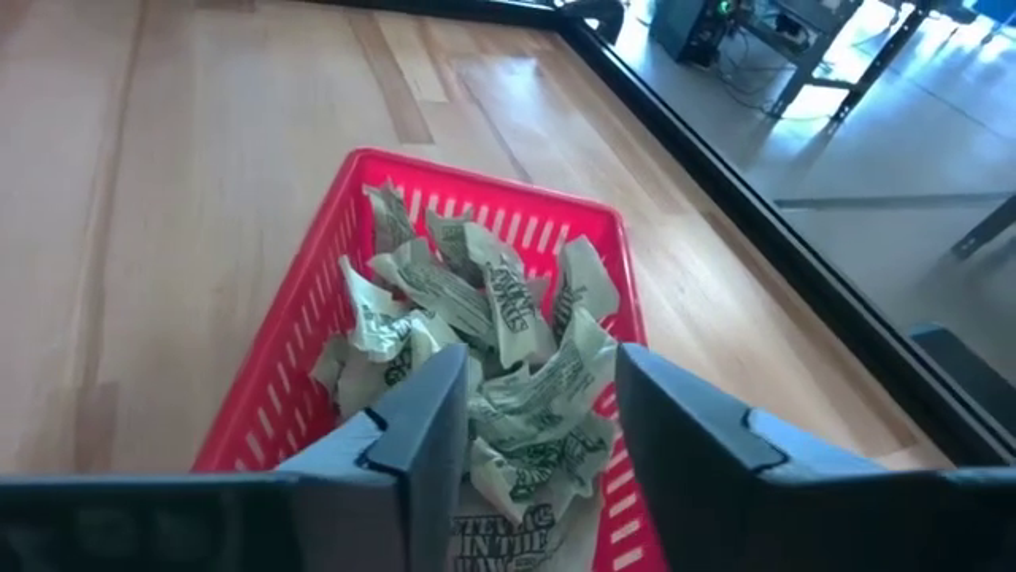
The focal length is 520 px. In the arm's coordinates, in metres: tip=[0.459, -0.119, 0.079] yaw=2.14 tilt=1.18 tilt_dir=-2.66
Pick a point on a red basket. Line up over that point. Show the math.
Red basket: at (277, 415)
Spot straight below the gripper: (513, 466)
Offset right in the picture ~ -0.064 m
Offset up in the picture ~ 0.010 m
Picture right, in the arm's axes = (cos(yaw), sin(yaw)) = (cos(2.14), sin(2.14)) = (-0.539, 0.842)
Picture up, in the arm's axes = (-sin(yaw), cos(yaw)) = (-0.842, -0.539)
Move = offset right * picture right + offset up * picture up = -0.064 * (-0.539, 0.842) + 0.010 * (-0.842, -0.539) = (0.026, -0.059) m
Goal = tip + move = (0.459, -0.119) + (0.026, -0.059) = (0.485, -0.178) m
Distance to move = sqrt(0.026**2 + (-0.059)**2) = 0.064 m
Already lined up (within 0.02 m)? 0.064 >= 0.02, so no
